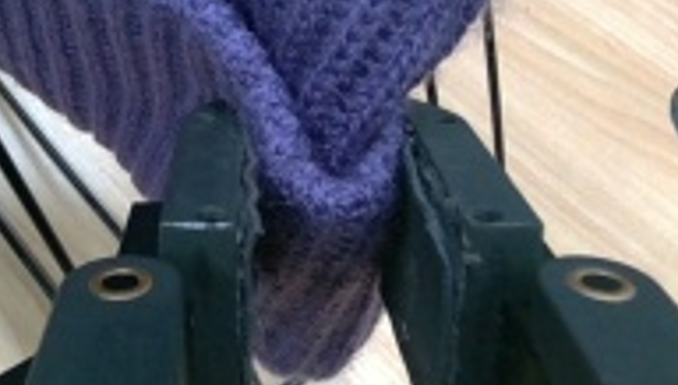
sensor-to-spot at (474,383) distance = 7.5 cm
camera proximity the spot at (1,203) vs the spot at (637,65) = the spot at (1,203)
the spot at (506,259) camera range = 7.1 cm
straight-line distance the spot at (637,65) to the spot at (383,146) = 31.0 cm
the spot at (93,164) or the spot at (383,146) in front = the spot at (383,146)
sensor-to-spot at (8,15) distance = 11.7 cm
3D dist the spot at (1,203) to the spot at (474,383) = 25.1 cm
